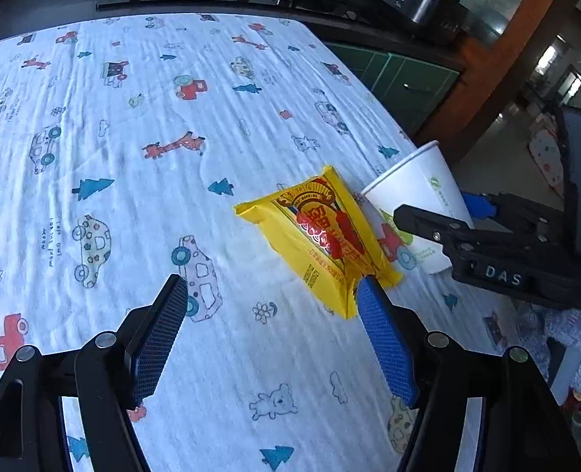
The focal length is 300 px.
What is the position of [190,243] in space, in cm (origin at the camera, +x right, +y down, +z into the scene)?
(-6.4, 0.6, 18.4)

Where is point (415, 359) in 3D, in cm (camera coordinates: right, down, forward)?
(3.5, 3.5, 7.4)

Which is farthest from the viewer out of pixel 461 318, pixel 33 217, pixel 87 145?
pixel 461 318

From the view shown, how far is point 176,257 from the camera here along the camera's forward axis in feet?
0.580

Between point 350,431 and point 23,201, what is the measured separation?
268 mm

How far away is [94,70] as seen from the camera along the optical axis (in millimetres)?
234

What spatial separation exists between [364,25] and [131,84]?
2.099 feet

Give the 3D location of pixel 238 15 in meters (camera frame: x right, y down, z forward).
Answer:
(-0.081, -0.354, 0.388)

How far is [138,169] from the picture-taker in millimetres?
197

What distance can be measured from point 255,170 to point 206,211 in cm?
5.6

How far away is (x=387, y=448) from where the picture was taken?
0.154 m

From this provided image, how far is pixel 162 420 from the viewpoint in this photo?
128 millimetres

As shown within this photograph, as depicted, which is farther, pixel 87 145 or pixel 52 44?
pixel 52 44

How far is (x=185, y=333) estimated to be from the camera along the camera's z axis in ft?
0.515

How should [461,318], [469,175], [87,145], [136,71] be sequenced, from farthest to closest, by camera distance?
[469,175] > [136,71] > [461,318] > [87,145]

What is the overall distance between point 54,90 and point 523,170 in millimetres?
3521

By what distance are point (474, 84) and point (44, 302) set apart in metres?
1.209

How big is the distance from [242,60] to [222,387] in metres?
0.334

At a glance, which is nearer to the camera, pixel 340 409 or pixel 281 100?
pixel 340 409

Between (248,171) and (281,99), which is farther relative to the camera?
(281,99)

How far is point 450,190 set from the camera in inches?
7.36

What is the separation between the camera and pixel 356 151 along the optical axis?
0.931ft

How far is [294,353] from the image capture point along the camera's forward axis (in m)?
0.172
